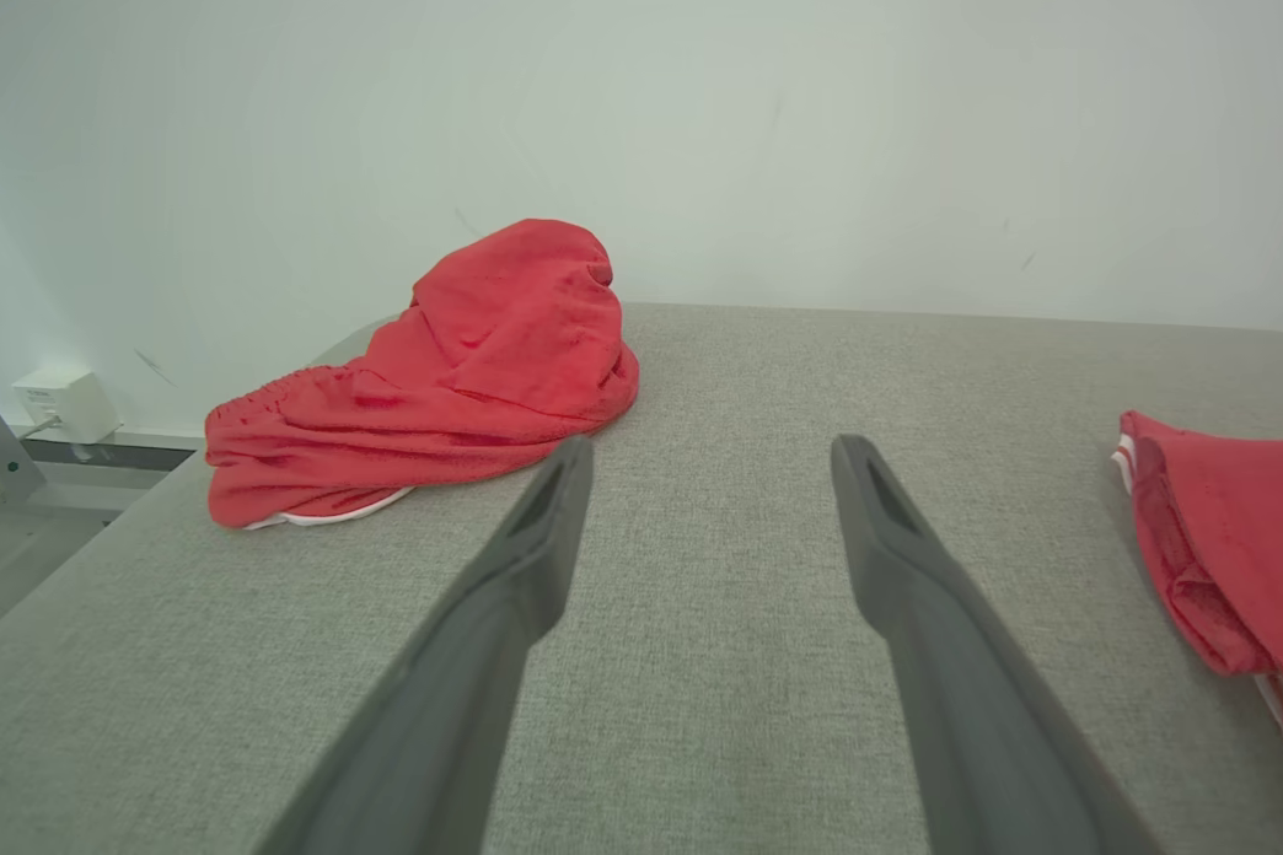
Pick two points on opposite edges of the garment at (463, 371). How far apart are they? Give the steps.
Real span ≈ 20.6 cm
Endpoints: (210, 488), (618, 300)
Span in pixels = sqrt((618 - 210)^2 + (488 - 300)^2) = 449 px
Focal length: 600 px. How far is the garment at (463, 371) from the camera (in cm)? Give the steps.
Depth = focal length * real span / span in pixels = 600 * 20.6 / 449 = 27.5 cm
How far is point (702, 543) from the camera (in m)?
0.244
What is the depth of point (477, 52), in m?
0.542
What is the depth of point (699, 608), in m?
0.220
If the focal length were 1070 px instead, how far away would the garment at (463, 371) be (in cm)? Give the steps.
Depth = focal length * real span / span in pixels = 1070 * 20.6 / 449 = 49.1 cm
